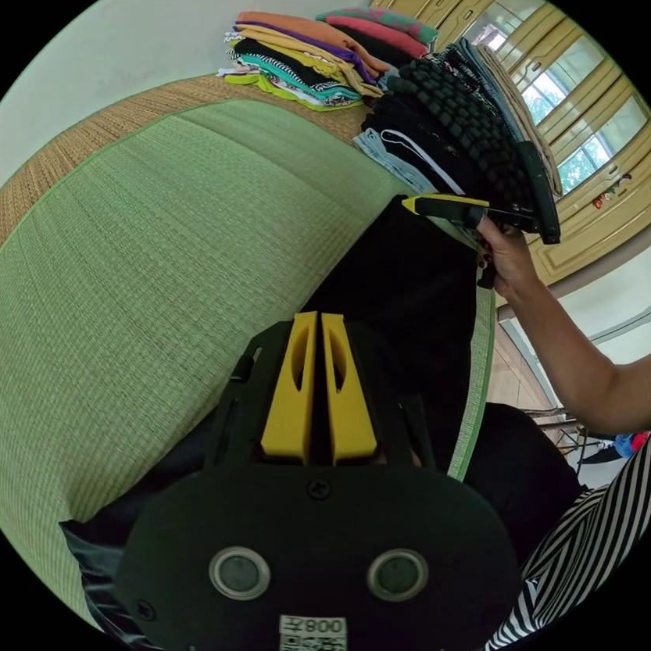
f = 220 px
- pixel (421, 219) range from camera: 10.1 inches
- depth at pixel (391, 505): 1.7 inches
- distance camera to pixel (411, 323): 8.0 inches
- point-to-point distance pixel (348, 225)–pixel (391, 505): 8.5 inches
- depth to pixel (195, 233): 5.8 inches
